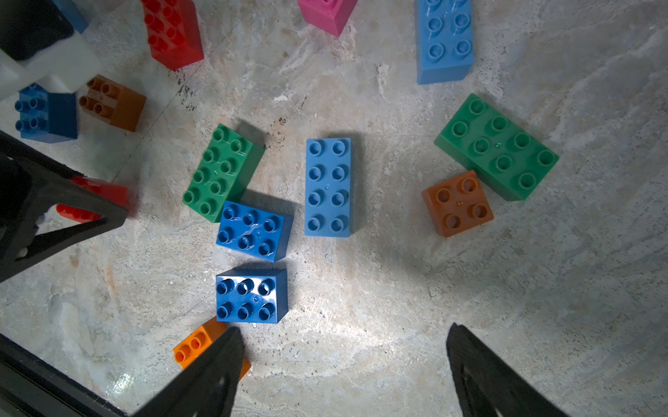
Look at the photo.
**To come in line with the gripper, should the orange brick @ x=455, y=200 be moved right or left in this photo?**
Left.

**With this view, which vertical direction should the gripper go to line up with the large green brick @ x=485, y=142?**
Up.

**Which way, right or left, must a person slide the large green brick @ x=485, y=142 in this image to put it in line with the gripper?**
Left.

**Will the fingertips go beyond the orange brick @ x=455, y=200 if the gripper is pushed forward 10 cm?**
Yes.

